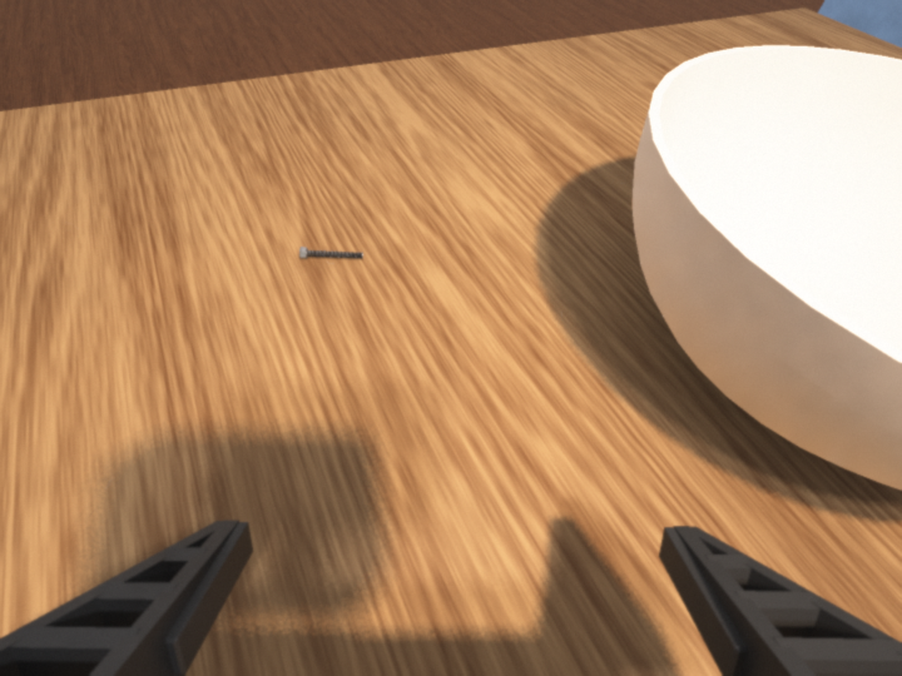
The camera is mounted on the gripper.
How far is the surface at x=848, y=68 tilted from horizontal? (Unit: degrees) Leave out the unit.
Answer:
83
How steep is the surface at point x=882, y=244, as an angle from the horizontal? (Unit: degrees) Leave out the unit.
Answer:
45
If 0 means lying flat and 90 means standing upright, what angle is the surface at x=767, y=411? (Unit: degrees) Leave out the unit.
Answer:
59
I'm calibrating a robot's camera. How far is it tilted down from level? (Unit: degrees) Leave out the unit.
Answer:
52
